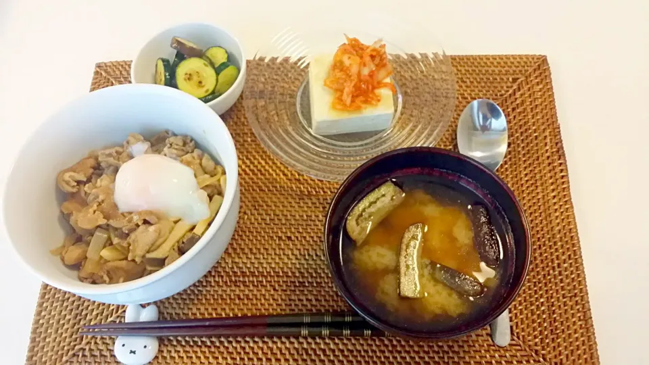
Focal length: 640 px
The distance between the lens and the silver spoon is 42.9 centimetres.
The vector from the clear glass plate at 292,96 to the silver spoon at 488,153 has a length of 14.4 centimetres.
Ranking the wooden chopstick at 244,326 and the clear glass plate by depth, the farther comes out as the clear glass plate.
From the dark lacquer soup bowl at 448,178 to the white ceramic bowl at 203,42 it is 21.7 centimetres.
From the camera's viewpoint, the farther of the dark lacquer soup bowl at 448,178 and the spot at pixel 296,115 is the spot at pixel 296,115.
